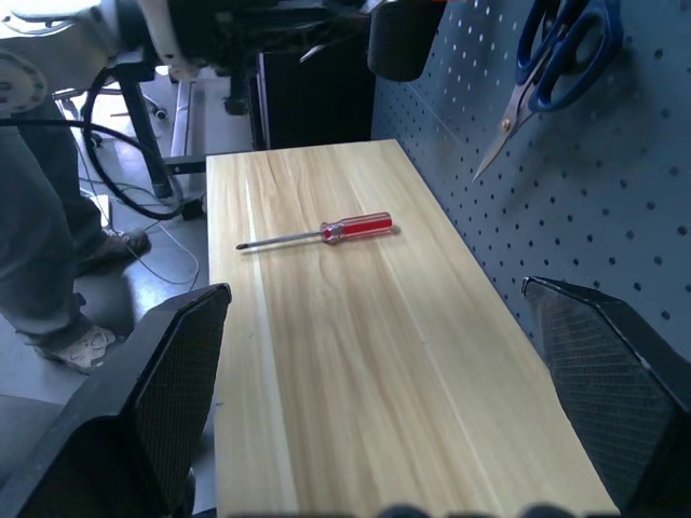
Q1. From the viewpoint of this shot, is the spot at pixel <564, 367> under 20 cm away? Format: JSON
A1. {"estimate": true}

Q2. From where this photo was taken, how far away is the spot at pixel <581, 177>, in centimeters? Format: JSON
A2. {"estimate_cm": 29.9}

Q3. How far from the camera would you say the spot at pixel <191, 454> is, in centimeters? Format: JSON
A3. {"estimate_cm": 7.6}

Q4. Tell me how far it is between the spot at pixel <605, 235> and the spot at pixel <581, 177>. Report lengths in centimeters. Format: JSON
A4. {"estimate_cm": 4.5}

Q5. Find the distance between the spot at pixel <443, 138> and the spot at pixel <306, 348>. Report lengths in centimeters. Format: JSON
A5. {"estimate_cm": 30.2}

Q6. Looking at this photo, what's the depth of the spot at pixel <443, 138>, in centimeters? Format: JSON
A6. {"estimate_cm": 51.1}

